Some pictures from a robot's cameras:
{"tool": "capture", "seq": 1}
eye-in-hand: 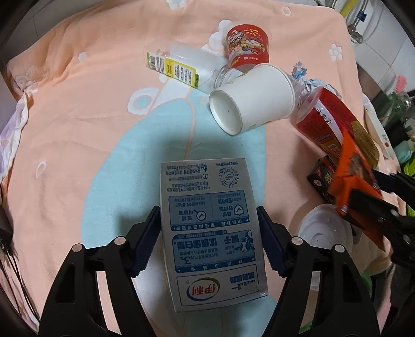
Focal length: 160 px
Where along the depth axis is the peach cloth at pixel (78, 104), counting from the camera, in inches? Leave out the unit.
6.7
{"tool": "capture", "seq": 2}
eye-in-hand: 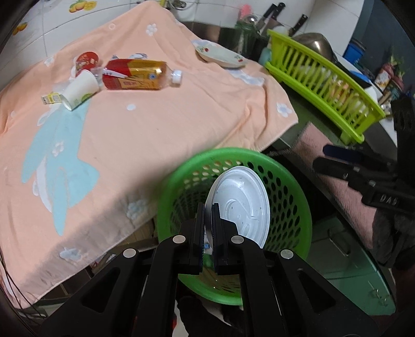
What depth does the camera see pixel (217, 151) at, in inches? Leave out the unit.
11.3
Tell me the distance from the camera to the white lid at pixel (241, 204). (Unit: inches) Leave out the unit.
5.6
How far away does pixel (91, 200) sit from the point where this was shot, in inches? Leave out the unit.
6.7
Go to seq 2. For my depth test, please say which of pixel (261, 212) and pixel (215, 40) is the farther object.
pixel (215, 40)
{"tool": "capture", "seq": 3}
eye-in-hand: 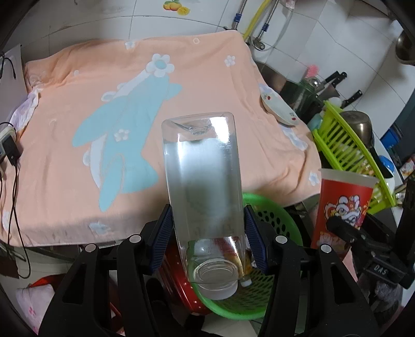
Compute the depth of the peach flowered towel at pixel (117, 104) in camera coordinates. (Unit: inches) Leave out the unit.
13.5
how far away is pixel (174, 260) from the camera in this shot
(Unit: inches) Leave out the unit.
16.8
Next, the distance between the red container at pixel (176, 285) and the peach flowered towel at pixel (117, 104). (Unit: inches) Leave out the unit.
22.2
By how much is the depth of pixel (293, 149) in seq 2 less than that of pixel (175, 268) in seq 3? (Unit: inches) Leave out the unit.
5.2
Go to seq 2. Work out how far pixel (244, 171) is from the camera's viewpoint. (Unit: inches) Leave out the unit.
5.9
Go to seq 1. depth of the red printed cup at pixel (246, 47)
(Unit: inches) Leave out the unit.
7.0
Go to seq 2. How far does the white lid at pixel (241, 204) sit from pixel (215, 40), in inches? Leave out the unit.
27.0
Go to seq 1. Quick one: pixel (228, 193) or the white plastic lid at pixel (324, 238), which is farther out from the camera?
white plastic lid at pixel (324, 238)
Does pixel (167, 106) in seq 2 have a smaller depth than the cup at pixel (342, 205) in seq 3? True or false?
False
